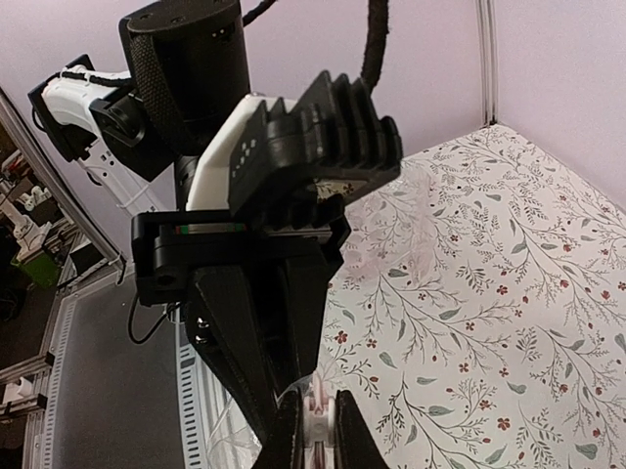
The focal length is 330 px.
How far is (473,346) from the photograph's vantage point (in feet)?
1.292

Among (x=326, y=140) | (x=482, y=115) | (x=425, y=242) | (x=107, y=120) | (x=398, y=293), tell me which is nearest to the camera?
(x=326, y=140)

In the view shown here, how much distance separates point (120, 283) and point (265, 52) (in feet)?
1.983

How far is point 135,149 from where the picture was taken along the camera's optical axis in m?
0.194

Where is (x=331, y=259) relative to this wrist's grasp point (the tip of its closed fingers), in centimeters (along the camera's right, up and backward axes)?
(0.7, 3.9, -7.6)

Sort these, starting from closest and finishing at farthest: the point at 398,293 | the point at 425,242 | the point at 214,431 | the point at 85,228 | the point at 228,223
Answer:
the point at 228,223 → the point at 214,431 → the point at 398,293 → the point at 425,242 → the point at 85,228

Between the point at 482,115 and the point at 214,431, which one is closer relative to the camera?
the point at 214,431

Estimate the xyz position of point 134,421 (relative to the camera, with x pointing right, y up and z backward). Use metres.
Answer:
(-0.298, -0.313, -0.436)

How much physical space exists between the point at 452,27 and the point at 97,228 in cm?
93.2

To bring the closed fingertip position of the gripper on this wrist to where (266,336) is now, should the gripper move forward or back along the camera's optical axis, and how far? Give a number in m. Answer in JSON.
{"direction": "forward", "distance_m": 0.032}

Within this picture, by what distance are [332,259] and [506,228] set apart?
46.8 centimetres

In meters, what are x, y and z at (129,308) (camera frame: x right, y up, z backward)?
(-0.397, -0.163, -0.631)

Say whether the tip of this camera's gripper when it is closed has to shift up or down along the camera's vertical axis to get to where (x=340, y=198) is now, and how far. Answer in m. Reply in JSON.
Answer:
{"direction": "up", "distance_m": 0.062}

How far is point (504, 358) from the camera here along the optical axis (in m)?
0.366

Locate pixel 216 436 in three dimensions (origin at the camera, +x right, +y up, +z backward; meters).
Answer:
(-0.137, -0.286, -0.396)

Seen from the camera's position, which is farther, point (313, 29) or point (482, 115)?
point (482, 115)

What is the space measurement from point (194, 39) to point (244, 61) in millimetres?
32

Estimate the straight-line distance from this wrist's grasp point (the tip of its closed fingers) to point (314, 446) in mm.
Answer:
16

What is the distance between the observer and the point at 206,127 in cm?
15.7

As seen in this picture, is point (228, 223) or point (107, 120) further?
point (107, 120)

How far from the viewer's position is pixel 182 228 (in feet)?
0.411

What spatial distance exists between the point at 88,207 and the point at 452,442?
79.5 cm

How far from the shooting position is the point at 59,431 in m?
0.440

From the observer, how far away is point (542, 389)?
12.51 inches

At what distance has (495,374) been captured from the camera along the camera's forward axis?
0.356 metres

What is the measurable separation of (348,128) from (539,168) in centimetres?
70.1

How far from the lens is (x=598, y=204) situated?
47.1 centimetres
